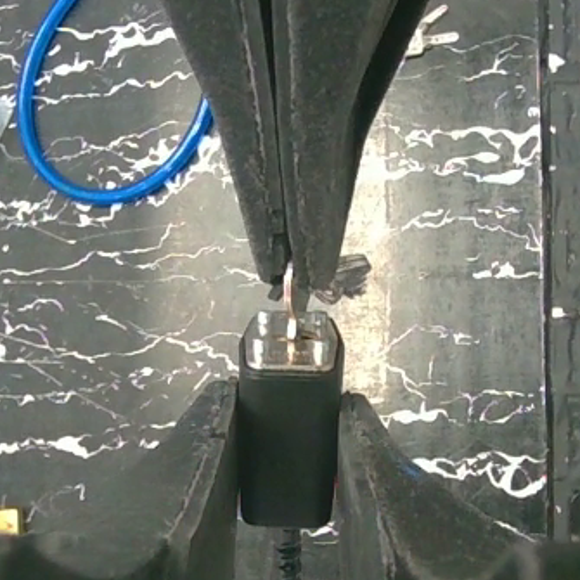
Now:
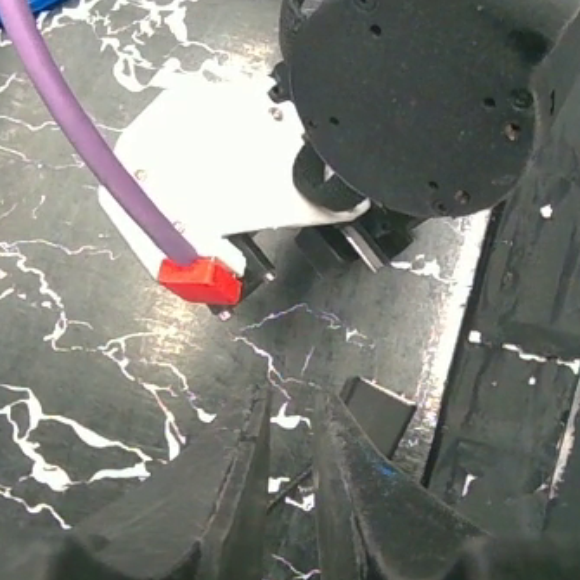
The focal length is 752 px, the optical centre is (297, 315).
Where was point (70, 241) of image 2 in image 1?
[238, 328]
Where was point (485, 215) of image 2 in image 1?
[539, 216]
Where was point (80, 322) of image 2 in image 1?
hidden
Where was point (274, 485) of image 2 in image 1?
[430, 466]
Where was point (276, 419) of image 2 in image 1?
[417, 415]
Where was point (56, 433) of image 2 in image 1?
hidden
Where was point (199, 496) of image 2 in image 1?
on the gripper
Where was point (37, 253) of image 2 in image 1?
[219, 342]
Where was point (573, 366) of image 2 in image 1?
out of view
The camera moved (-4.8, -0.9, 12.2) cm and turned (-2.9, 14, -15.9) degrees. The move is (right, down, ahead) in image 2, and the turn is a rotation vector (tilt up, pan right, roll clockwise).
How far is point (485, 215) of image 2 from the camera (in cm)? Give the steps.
Match in image 1: (539, 216)
Lens distortion: small
Without the rotation = (539, 216) rotated by (2.9, -14, 15.9) degrees = (372, 226)
Disparity in x = 372 − 485 = -113 px
Pixels from centre = 372 − 297 = 75 px
Depth = (focal length × move right − pixels from centre × move ahead) / disparity = (752 × (-4.8) − 75 × 12.2) / (-113) = (-3609.6 − 915) / (-113) = -4524.6 / (-113) = 40.0 cm
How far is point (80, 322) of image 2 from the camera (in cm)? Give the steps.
Match in image 1: hidden, so can't triangulate
Depth ≈ 39.2 cm
